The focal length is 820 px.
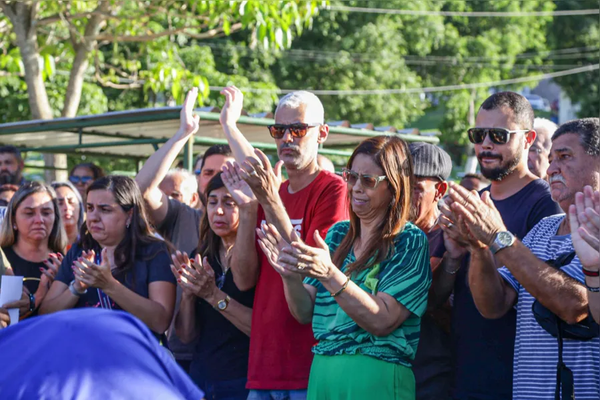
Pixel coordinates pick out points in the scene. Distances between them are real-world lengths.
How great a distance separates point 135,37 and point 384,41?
1593cm

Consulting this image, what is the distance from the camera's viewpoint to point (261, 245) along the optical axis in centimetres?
350

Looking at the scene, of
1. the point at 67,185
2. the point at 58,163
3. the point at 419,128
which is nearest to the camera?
the point at 67,185

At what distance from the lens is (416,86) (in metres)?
27.6

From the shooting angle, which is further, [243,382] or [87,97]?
[87,97]

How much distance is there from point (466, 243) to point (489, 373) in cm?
74

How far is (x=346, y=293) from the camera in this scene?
326 cm

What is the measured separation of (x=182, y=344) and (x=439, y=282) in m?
1.71

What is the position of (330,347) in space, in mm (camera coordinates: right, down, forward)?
(129, 636, 3523)

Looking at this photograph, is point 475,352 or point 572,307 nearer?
point 572,307

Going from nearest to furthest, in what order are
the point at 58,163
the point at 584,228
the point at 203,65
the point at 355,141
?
1. the point at 584,228
2. the point at 355,141
3. the point at 58,163
4. the point at 203,65

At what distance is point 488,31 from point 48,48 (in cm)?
2248

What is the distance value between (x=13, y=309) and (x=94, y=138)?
266 inches

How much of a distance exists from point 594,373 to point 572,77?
1224 inches

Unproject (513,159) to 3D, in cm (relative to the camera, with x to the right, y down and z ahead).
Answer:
(104, -20, 398)

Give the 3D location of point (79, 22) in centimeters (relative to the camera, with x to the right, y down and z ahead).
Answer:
(-315, -253, 1167)

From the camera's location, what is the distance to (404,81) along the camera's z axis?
26.8 m

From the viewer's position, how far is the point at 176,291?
185 inches

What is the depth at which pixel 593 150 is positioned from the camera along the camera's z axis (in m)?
3.56

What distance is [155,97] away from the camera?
61.8 feet

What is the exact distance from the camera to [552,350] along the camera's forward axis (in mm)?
3430

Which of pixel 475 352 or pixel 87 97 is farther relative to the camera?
pixel 87 97

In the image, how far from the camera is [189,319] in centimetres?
448
